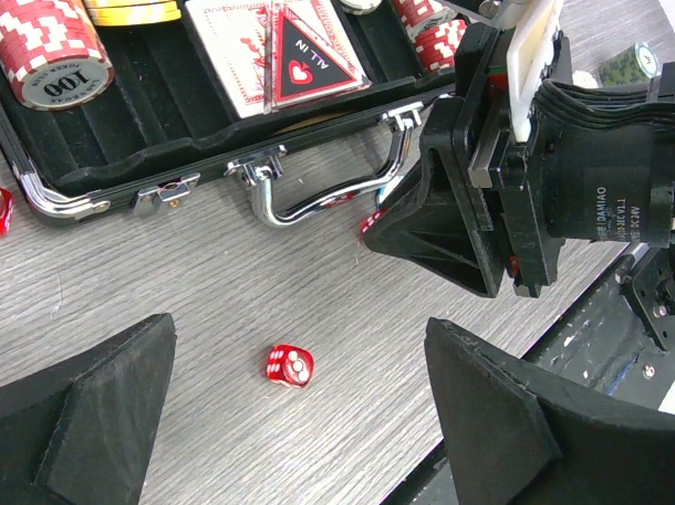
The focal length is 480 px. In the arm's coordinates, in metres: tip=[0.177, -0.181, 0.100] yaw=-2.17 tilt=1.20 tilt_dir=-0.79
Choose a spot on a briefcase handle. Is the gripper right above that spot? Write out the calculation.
Briefcase handle: at (308, 208)
Spot straight below the gripper: (210, 352)
Error right in the image ≈ 0.046 m
Error up in the image ≈ 0.080 m
Image right, in the arm's axes = (cos(yaw), sin(yaw)) = (cos(-2.17), sin(-2.17)) = (-0.564, -0.826)
Image up, in the arm's axes = (-sin(yaw), cos(yaw)) = (0.826, -0.564)
Move = error right × image right + error up × image up = 0.046 × (-0.564, -0.826) + 0.080 × (0.826, -0.564) = (0.040, -0.083) m
Goal = tip + move = (0.177, -0.181) + (0.040, -0.083) = (0.217, -0.264) m
Distance to move = √(0.040² + (-0.083)²) = 0.092 m
Lined up (within 0.02 m)? 0.092 ≥ 0.02, so no
